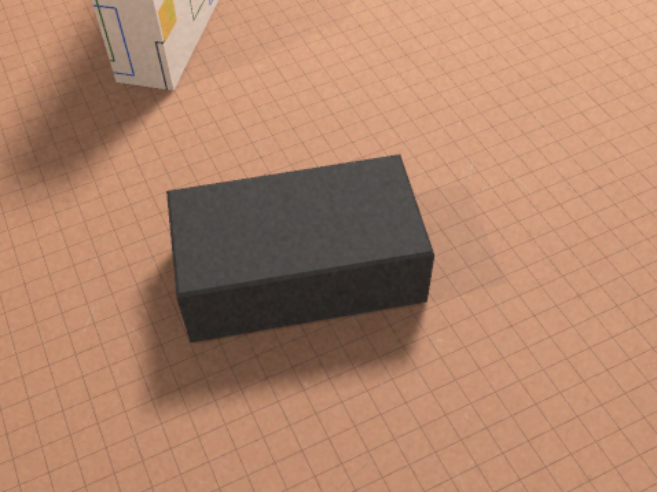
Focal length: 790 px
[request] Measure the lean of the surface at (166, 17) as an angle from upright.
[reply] 0°
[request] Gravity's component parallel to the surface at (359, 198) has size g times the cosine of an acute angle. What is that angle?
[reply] 90°
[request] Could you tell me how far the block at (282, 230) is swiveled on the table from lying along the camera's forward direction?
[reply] 80°
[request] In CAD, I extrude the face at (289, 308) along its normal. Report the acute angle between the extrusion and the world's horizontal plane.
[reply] 0°
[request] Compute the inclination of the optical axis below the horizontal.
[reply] 54°
